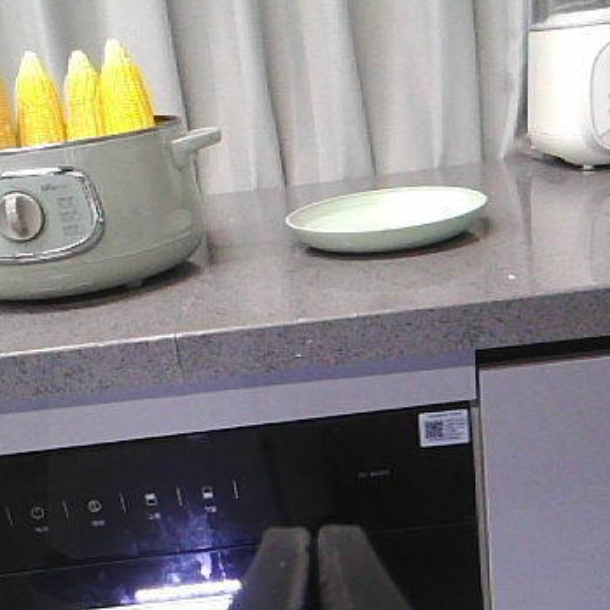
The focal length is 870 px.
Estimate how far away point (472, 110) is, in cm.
121.9
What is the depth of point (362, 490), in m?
0.724
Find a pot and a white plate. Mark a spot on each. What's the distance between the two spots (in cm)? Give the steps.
Pot: at (95, 214), depth ≈ 72.9 cm
White plate: at (359, 217), depth ≈ 93.5 cm
Difference in the image plane ≈ 23.5 cm
Depth difference = 93.5 - 72.9 = 20.6 cm
Straight-line distance = √(difference in the image plane² + depth difference²) = √(23.5² + 20.6²) = 31.3 cm
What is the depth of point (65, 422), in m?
0.693
